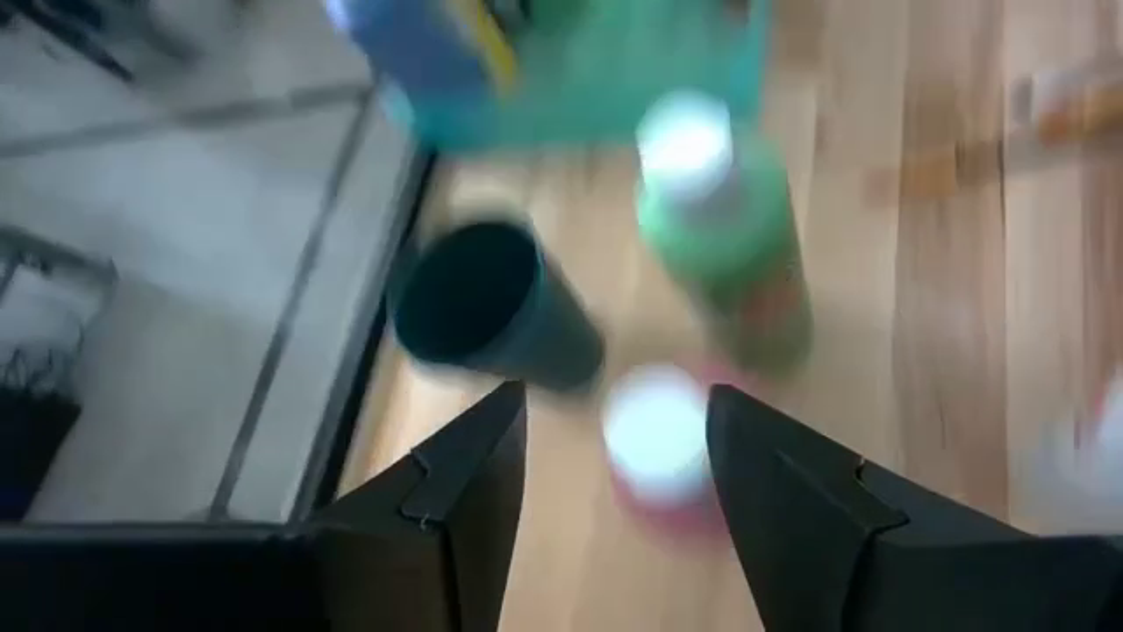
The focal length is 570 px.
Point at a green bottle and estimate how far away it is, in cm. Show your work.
Position in the image: (720, 236)
Edge pixels: (650, 246), (793, 220)
Size in pixels = √((793 - 650)² + (246 - 220)²) = 145 px
True size ≈ 4.5 cm
Depth = focal length · true size / size in pixels = 570 · 4.5 / 145 = 17.7 cm
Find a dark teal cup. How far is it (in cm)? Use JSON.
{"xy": [488, 316], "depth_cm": 31.6}
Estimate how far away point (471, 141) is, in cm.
42.2
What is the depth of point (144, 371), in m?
2.08
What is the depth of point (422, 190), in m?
0.44
